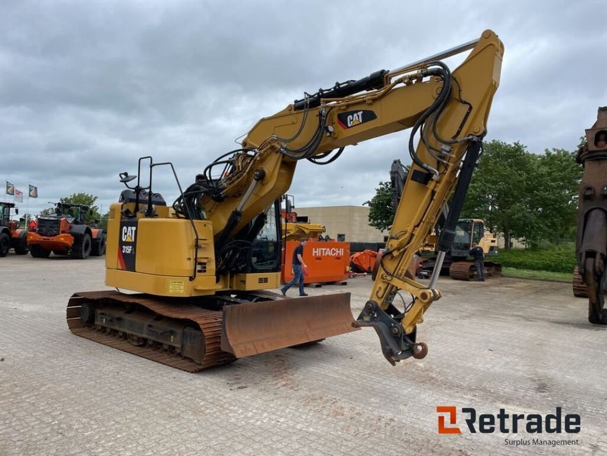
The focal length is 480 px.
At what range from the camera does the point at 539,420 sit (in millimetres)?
4723

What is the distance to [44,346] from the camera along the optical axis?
6.99 m

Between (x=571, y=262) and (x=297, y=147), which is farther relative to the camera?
(x=571, y=262)

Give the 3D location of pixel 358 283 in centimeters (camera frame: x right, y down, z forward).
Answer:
(202, 202, 1744)

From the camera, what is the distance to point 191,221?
22.1 ft

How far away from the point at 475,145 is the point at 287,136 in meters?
2.51

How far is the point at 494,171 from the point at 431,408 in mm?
27003

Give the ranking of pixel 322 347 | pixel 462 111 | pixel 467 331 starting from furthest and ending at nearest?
pixel 467 331
pixel 322 347
pixel 462 111

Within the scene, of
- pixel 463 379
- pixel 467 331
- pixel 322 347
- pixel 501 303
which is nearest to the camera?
pixel 463 379

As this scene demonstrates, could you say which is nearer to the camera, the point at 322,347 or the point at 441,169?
the point at 441,169

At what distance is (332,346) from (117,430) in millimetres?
4016

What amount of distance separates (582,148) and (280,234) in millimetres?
6881

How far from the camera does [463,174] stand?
16.6 feet

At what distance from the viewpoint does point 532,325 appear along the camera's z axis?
10219 mm

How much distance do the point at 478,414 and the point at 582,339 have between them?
526 centimetres

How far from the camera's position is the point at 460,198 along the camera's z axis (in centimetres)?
506

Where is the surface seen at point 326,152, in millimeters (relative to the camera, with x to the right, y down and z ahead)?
(305, -975, 6223)

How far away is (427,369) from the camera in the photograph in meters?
6.42

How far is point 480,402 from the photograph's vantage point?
5199 mm

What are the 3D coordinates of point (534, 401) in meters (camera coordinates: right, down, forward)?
(2.58, 1.92, 5.32)

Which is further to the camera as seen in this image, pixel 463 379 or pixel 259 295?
pixel 259 295

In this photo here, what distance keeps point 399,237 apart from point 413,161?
0.85 meters

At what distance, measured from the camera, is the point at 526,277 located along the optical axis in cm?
2288
